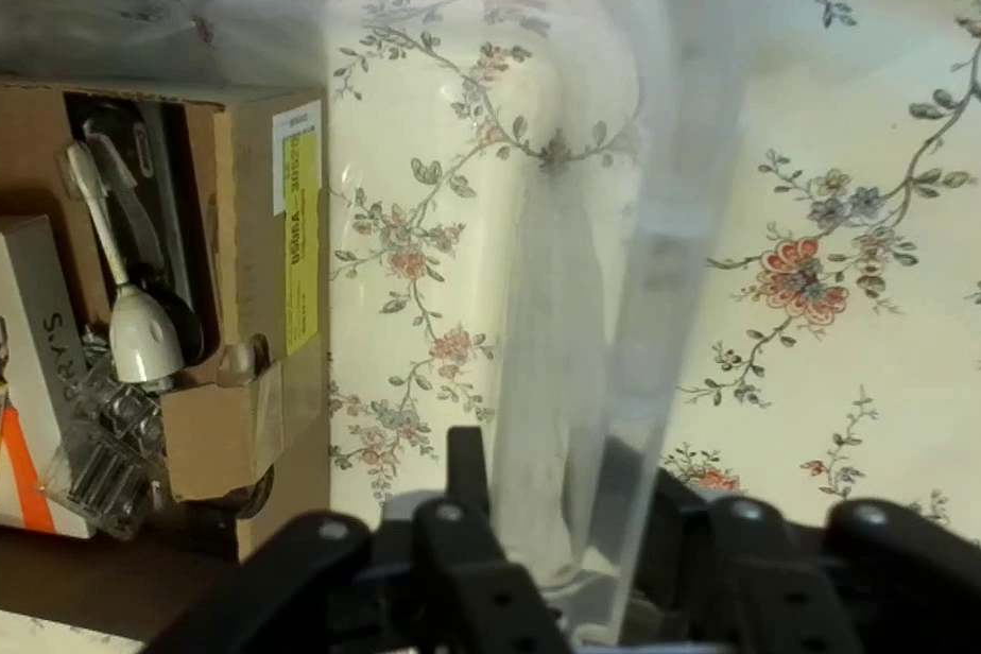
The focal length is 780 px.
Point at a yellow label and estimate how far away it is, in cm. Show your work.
Pixel: (300, 147)
Edges: (299, 134), (304, 343)
Size in pixels = sqrt((304 - 299)^2 + (343 - 134)^2) = 209 px
Real size ≈ 10.0 cm
Distance = focal length * real size / size in pixels = 780 * 10.0 / 209 = 37.3 cm
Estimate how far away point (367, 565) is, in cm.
11.8
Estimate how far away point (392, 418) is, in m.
0.441
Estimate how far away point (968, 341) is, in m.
0.339
